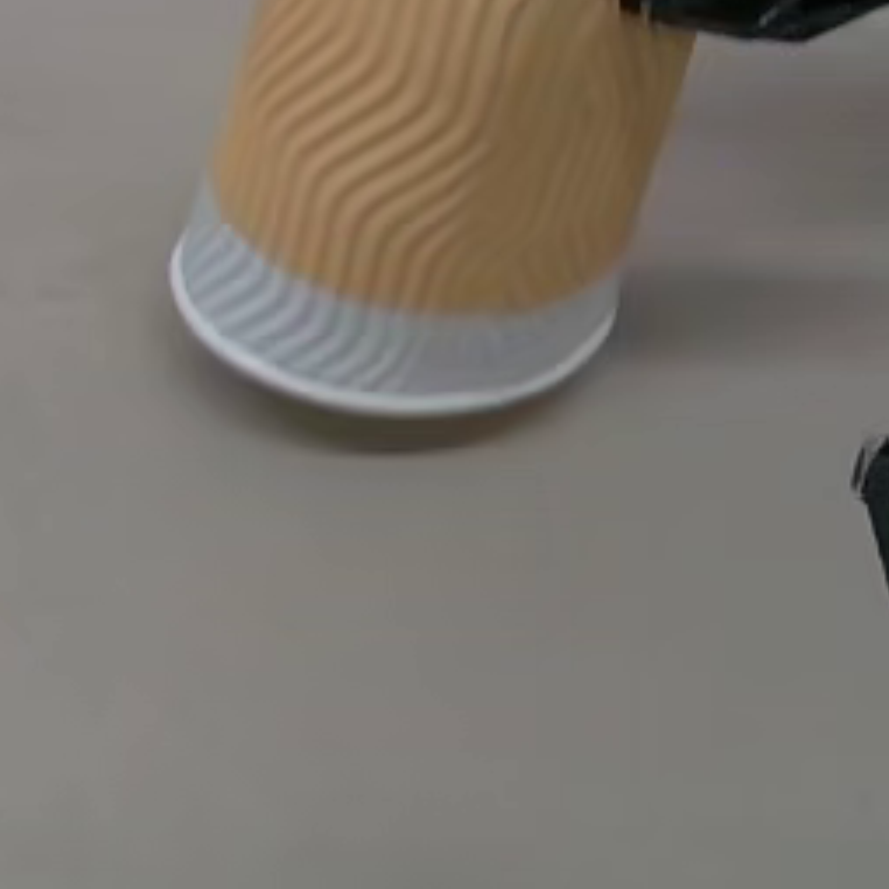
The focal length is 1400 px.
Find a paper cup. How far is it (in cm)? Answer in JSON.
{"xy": [428, 180], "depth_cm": 19.7}
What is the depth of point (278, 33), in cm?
20.4
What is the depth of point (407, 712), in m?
0.186
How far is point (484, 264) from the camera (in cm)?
20.4
